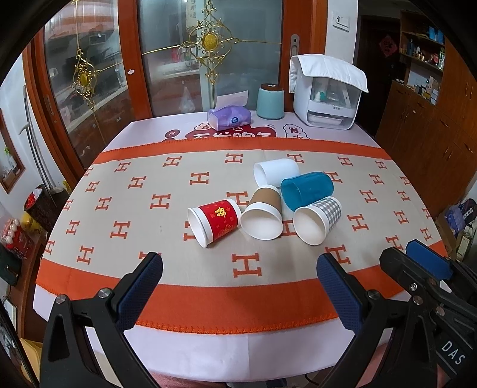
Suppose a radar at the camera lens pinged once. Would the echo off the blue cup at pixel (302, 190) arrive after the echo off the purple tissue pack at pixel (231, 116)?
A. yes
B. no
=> B
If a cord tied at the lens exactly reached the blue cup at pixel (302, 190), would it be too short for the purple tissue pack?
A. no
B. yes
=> B
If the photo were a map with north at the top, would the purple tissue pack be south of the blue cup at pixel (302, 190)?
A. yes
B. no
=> B
